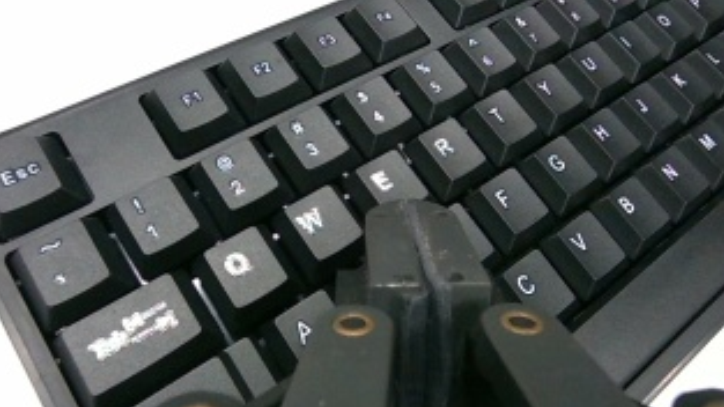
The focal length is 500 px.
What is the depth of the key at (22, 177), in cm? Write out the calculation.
True size ≈ 1.9 cm
Edges: (5, 142), (45, 223)
Apparent size = √((45 - 5)² + (223 - 142)²) = 90 px
Distance = focal length × true size / apparent size = 500 × 1.9 / 90 = 10.6 cm
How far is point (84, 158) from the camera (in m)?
0.109
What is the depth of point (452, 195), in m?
0.122
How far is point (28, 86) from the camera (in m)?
0.134
